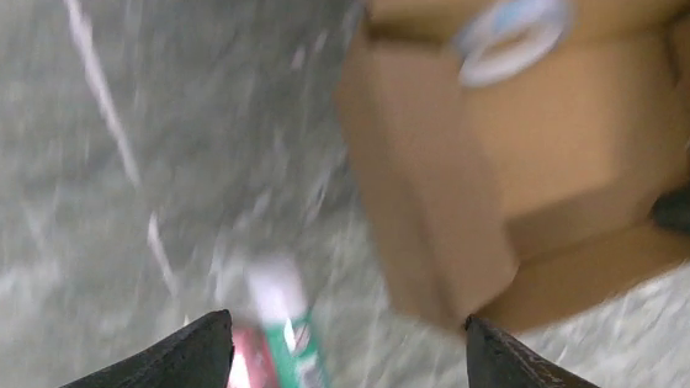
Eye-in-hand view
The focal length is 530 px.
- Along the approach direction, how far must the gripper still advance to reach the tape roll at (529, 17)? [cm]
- 10.4 cm
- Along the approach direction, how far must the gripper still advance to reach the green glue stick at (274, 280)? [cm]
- 3.8 cm
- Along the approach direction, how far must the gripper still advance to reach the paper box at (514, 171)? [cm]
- 9.6 cm
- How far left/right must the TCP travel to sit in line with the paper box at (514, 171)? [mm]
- 68 mm to the right
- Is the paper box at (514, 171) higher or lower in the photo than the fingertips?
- Higher
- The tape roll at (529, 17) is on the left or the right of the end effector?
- Right
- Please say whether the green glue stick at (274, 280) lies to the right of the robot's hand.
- No
